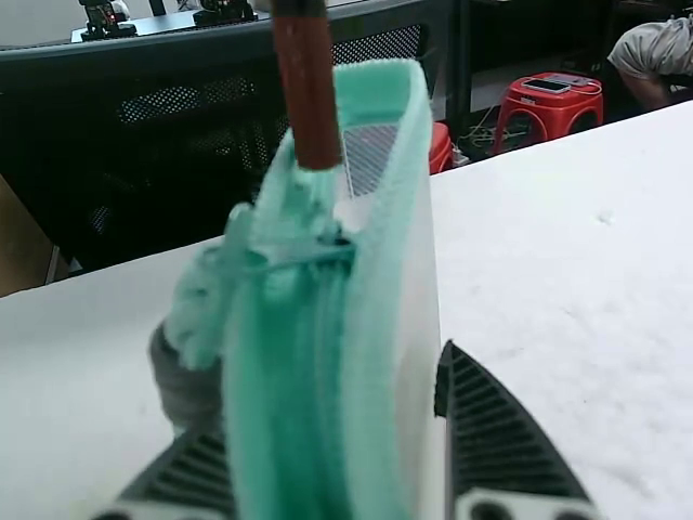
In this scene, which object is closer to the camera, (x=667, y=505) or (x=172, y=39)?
(x=667, y=505)

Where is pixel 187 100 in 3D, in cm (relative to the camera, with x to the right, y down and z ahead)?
(-14.2, -14.3, 43.5)

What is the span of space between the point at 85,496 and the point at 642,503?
11.95 inches

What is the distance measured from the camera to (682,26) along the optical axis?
1.28m

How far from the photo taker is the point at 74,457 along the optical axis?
30.9 centimetres

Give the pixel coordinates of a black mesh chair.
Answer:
(164, 142)

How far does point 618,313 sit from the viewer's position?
343 mm

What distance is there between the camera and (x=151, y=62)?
15.20 inches

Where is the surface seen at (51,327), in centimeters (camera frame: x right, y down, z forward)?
(-25.1, 5.6, 41.6)

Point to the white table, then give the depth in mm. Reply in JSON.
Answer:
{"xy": [563, 272], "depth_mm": 385}

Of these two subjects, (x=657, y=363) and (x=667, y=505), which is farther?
(x=657, y=363)

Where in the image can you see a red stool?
(552, 96)

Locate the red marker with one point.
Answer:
(305, 88)

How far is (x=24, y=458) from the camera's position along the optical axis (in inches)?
12.37

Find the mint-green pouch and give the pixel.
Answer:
[379, 326]

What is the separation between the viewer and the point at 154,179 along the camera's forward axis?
1.646 feet

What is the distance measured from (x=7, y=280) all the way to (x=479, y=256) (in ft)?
3.43

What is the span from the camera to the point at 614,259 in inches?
15.30

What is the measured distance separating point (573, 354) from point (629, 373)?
3.3cm

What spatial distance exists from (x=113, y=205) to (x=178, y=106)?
0.15 meters

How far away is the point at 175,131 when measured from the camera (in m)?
0.46

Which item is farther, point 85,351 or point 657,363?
point 85,351
